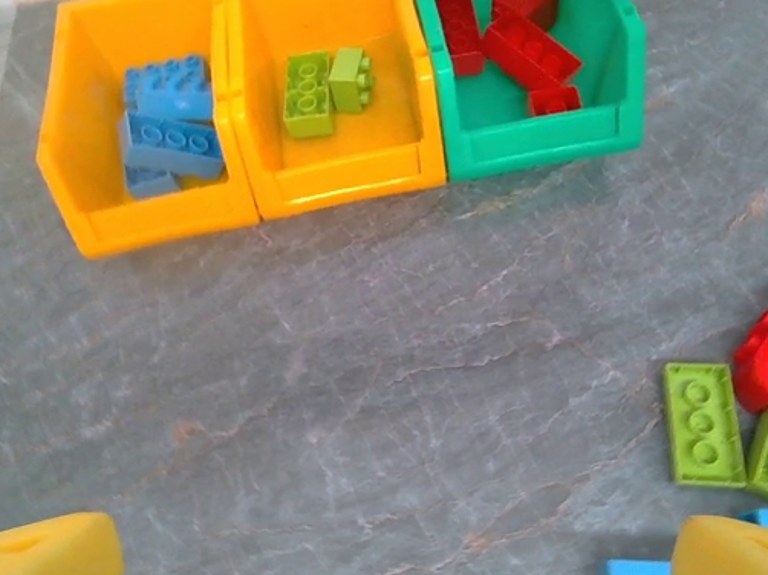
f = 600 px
> Would nudging the blue brick at <158, 144> leftward in the camera's view give it more room from the lime brick at <706, 438>?
A) yes
B) no
A
> To crop away whatever lies beyond the blue brick at <158, 144>, on the side opposite the lime brick at <706, 438>, which edge of the image would you trim, left or right?
A) right
B) left
B
